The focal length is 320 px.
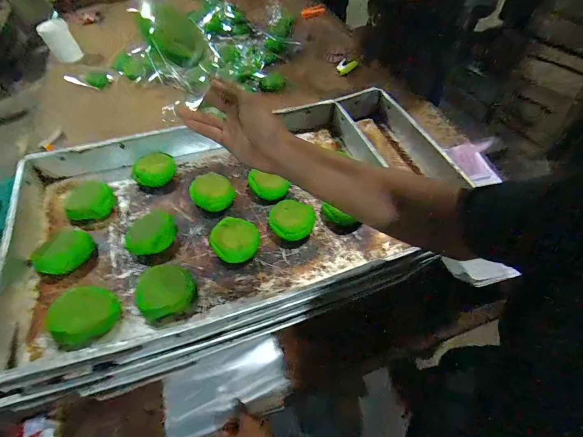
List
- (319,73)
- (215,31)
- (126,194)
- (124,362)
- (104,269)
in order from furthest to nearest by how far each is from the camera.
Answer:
1. (215,31)
2. (319,73)
3. (126,194)
4. (104,269)
5. (124,362)

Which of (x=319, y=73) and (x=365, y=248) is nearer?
(x=365, y=248)

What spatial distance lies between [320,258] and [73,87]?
1.18 meters

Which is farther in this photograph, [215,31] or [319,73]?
[215,31]

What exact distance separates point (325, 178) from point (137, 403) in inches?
20.10

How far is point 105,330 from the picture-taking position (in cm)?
43.7

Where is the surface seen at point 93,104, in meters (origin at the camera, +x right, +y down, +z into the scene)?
(-0.650, -0.373, 1.060)

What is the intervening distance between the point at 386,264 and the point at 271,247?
0.19m

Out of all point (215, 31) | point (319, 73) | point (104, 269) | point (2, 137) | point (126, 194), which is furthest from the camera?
point (2, 137)

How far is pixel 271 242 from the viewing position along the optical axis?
1.797 ft

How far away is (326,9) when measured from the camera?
1.25 m

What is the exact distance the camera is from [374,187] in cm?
37.0

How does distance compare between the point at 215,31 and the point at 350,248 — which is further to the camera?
the point at 215,31

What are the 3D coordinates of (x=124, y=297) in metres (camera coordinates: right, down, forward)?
(-0.246, 0.117, 0.476)

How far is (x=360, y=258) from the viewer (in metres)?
0.53

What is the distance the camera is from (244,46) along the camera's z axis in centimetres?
110.2

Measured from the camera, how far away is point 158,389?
1.872 feet

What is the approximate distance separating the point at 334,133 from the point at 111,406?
68.0 cm

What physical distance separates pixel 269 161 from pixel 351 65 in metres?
0.85

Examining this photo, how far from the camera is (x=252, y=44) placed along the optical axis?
43.41 inches

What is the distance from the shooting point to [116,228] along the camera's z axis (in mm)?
555

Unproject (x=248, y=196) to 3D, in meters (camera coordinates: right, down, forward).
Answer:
(-0.080, -0.042, 0.607)

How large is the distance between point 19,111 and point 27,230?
2.09m
